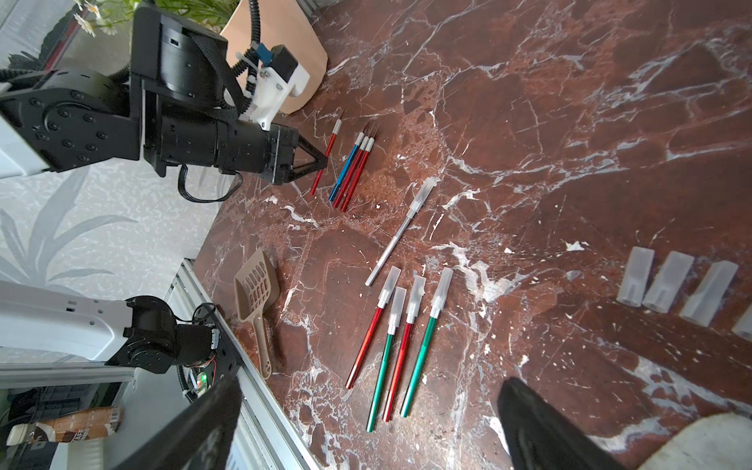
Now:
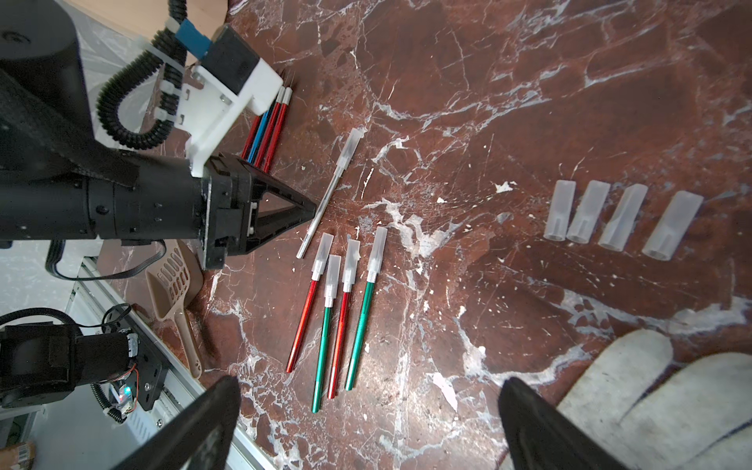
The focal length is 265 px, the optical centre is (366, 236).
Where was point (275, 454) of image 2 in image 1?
[327, 464]
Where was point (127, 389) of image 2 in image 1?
[204, 377]
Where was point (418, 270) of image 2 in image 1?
[481, 314]
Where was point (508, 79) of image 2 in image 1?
[584, 146]
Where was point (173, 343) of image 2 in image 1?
[247, 343]
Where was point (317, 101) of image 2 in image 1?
[395, 151]
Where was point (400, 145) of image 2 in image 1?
[470, 196]
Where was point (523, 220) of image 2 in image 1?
[595, 281]
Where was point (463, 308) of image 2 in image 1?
[526, 357]
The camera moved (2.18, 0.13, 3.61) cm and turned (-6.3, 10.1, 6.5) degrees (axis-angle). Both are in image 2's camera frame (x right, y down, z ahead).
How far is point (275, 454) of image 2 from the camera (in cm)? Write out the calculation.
Match in image 1: (327, 464)
Lens distortion: small, but non-square pixels can throw off triangulation
Depth by eye ≈ 27.3 cm
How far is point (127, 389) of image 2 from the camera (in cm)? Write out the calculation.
Match in image 1: (204, 377)
Lens distortion: small, but non-square pixels can throw off triangulation
Depth by eye ≈ 40.3 cm
